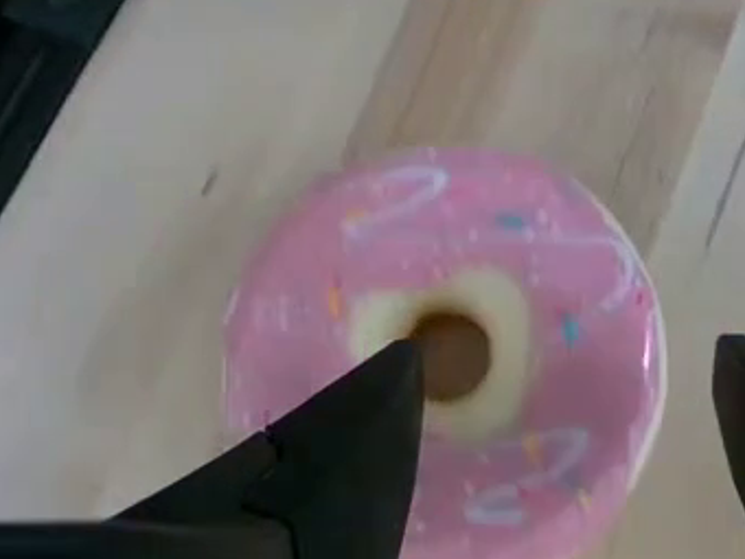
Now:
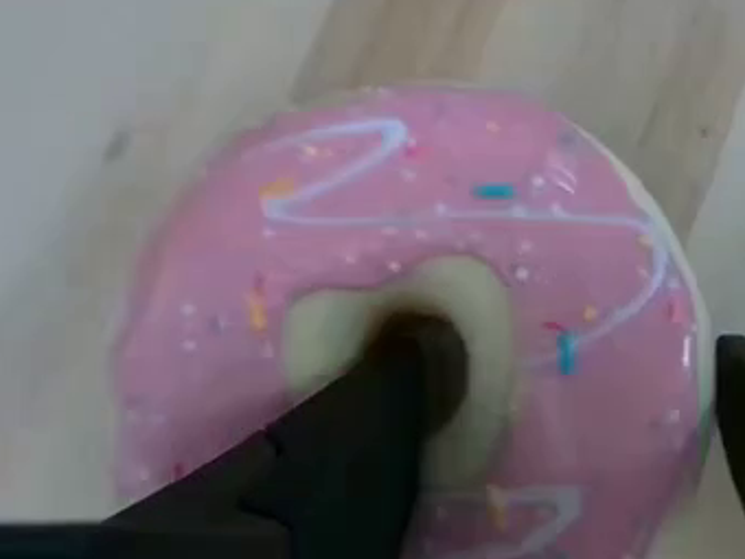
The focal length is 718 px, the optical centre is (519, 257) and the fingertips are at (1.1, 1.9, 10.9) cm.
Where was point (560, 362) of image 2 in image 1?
[565, 341]
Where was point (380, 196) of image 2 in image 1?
[428, 222]
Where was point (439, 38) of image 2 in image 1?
[461, 104]
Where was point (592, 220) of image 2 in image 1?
[582, 241]
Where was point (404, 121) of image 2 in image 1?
[446, 170]
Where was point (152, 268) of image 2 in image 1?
[258, 269]
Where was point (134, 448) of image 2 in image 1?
[239, 399]
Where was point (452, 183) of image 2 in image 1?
[481, 214]
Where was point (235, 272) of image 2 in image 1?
[320, 274]
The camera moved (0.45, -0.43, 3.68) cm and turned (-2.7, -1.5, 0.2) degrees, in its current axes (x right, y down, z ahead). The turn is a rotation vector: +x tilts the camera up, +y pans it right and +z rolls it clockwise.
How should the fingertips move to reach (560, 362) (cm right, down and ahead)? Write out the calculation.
Same point in image 1: (565, 341)
Lens distortion: small
Corrected for the turn = (565, 341) rotated by (2.7, 1.5, -0.2) degrees = (584, 307)
Parallax in y = 307 - 362 = -55 px
Pixels from centre = 307 - 257 = 50 px
Depth = (focal length * move down - pixels from centre * move ahead) / parallax = (718 * (-0.43) - 50 * 3.68) / (-55) = (-308.74 - 184) / (-55) = -492.74 / (-55) = 9.0 cm
Right of the camera = (x - centre x) * depth / focal length = (560 - 519) * 9.0 / 718 = 0.5 cm
Down from the camera = (y - centre y) * depth / focal length = (362 - 257) * 9.0 / 718 = 1.3 cm
Offset = (right, down, depth) - fingertips = (0.5, 1.3, 9.0) - (1.1, 1.9, 10.9) = (-0.6, -0.6, -1.9) cm
Between the fingers? maybe
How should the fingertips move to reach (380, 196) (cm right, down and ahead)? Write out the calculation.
Same point in image 1: (428, 222)
Lens distortion: small
Corrected for the turn = (428, 222) rotated by (2.7, 1.5, -0.2) degrees = (447, 188)
Parallax in x = 447 - 380 = 67 px
Pixels from centre = 447 - 519 = -72 px
Depth = (focal length * move right - pixels from centre * move ahead) / parallax = (718 * 0.45 - (-72) * 3.68) / 67 = (323.1 - (-264.96)) / 67 = 588.06 / 67 = 8.8 cm
Right of the camera = (x - centre x) * depth / focal length = (380 - 519) * 8.8 / 718 = -1.7 cm
Down from the camera = (y - centre y) * depth / focal length = (196 - 257) * 8.8 / 718 = -0.7 cm
Offset = (right, down, depth) - fingertips = (-1.7, -0.7, 8.8) - (1.1, 1.9, 10.9) = (-2.8, -2.6, -2.1) cm
Between the fingers? no
